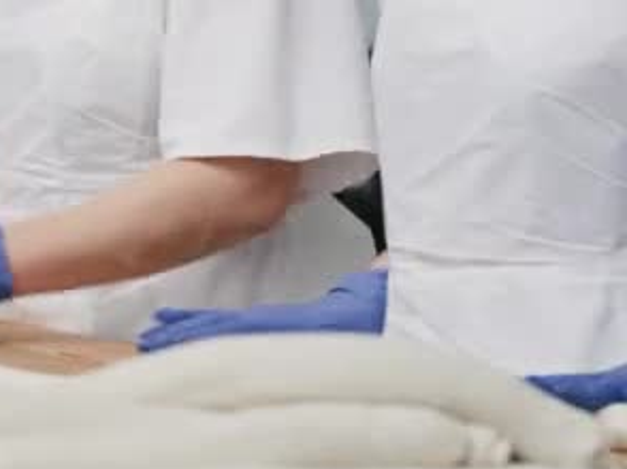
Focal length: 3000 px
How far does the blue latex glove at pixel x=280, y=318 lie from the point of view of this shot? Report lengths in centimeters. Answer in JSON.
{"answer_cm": 229.4}
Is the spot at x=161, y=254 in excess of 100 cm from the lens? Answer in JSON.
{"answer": true}
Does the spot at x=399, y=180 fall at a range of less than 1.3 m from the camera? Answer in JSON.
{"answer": false}
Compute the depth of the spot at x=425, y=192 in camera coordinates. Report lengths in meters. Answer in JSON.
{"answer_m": 2.262}
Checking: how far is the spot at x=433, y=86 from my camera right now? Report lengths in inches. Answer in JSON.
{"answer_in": 88.1}
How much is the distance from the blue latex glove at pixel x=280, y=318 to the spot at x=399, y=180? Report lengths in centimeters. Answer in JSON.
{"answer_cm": 13.9}
